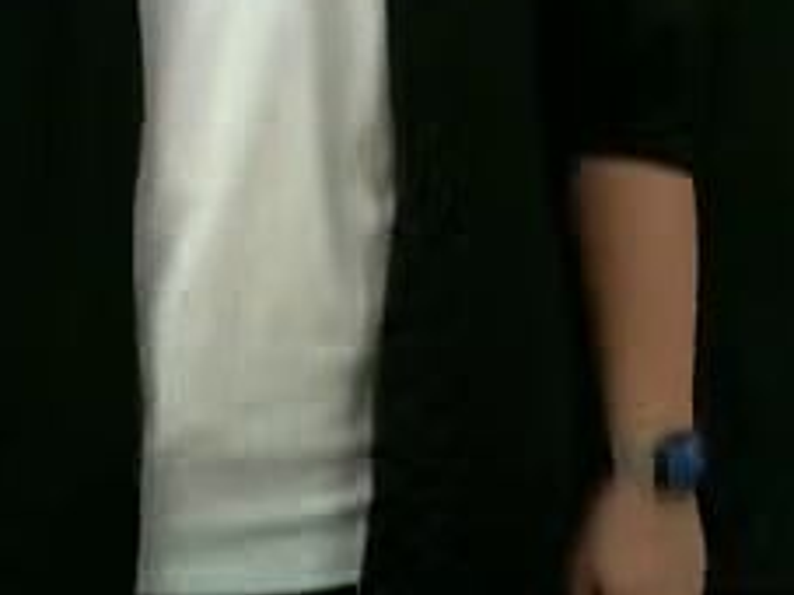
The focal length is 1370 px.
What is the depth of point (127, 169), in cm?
67.4
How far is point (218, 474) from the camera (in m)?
0.719
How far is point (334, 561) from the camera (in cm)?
74.1
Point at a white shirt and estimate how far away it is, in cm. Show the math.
Position in the image: (264, 218)
Edges: (144, 41), (382, 33)
Span in the image = √((382 − 144)² + (41 − 33)²) = 238 px
Real span ≈ 11.7 cm
Depth = focal length × real span ÷ span in the image = 1370 × 11.7 ÷ 238 = 67.3 cm
